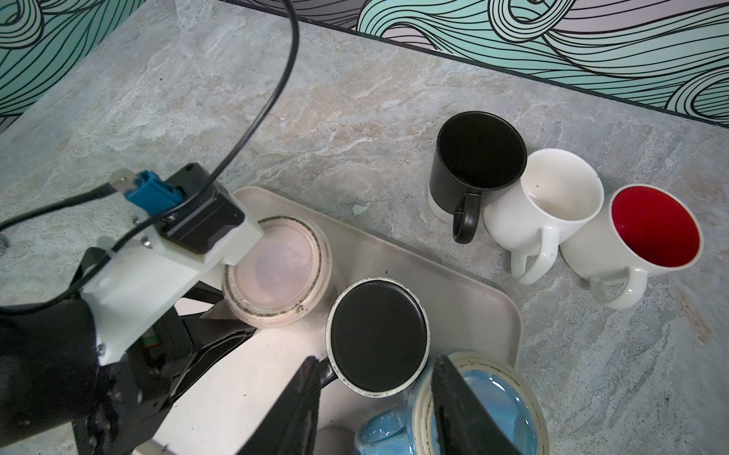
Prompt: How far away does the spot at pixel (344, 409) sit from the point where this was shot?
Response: 261 mm.

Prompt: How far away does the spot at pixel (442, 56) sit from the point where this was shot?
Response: 485 mm.

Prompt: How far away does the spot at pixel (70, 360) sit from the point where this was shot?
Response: 119 mm.

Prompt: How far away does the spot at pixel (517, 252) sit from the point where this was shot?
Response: 314 mm.

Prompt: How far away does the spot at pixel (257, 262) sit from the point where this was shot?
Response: 198 mm.

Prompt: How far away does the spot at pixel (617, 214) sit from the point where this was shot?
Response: 296 mm.

